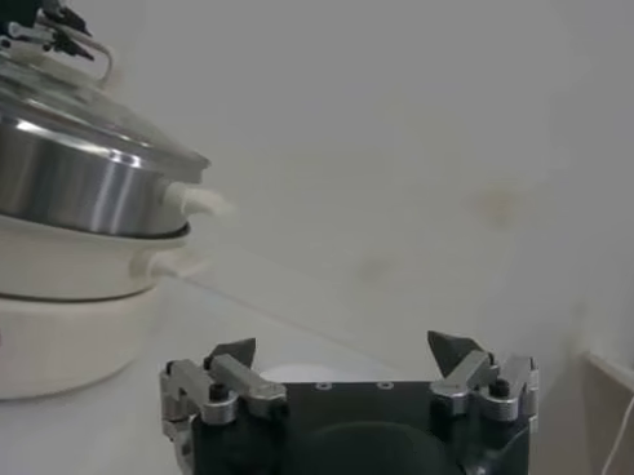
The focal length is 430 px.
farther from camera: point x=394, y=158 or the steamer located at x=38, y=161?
point x=394, y=158

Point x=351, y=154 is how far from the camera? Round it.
~70 centimeters

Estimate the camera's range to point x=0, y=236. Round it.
~28 centimeters

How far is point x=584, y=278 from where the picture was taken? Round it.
~71 centimeters

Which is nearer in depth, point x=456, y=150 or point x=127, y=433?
point x=127, y=433

